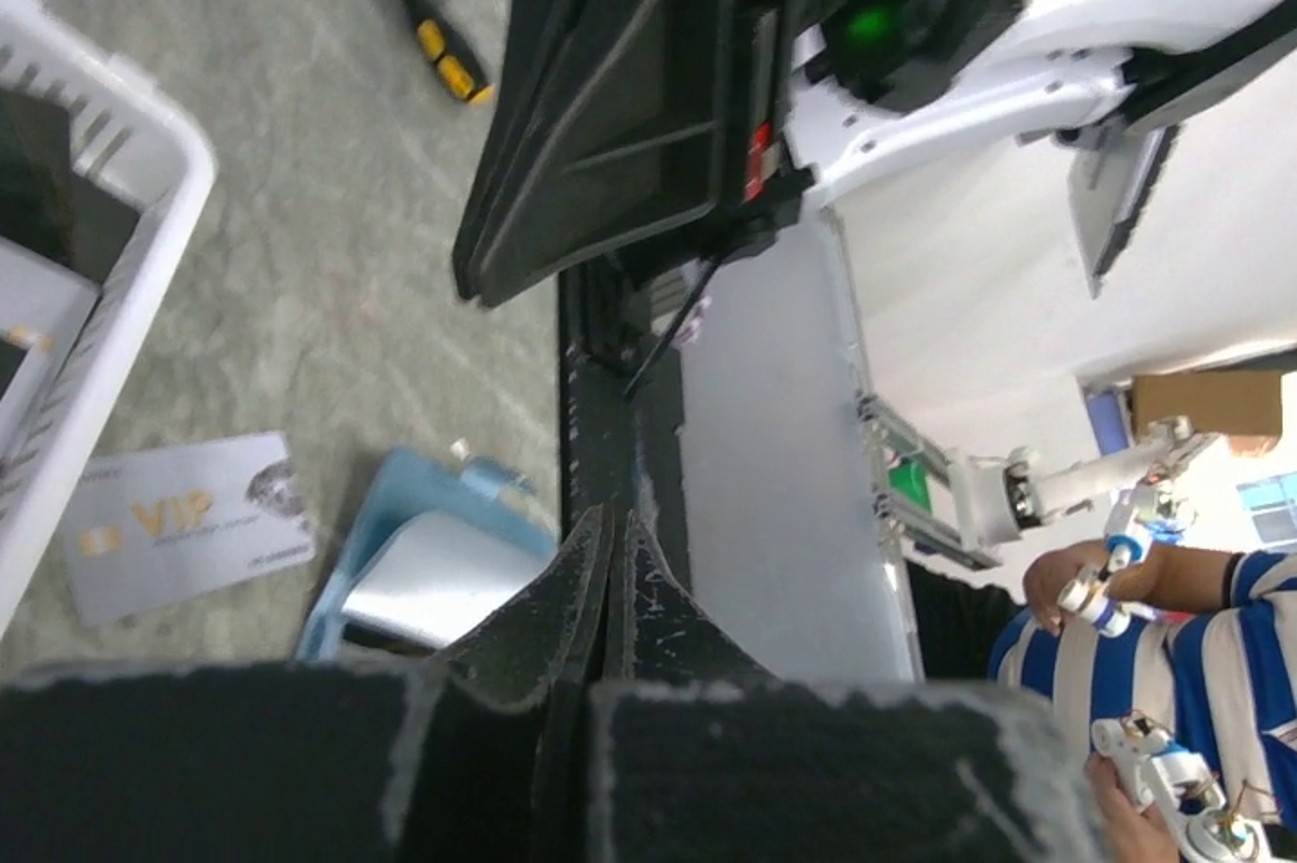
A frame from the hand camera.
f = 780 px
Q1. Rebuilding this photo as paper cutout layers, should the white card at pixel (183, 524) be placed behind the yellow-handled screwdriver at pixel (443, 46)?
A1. no

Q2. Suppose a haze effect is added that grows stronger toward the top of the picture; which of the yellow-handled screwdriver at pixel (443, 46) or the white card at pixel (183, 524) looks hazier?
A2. the yellow-handled screwdriver

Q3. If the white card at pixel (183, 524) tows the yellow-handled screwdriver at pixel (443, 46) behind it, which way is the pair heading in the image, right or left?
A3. left

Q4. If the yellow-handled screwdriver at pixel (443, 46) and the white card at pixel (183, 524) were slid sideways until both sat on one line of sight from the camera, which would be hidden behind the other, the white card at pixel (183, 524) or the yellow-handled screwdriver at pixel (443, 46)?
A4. the yellow-handled screwdriver

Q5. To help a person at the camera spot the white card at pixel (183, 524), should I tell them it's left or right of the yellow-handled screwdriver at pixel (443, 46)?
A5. left

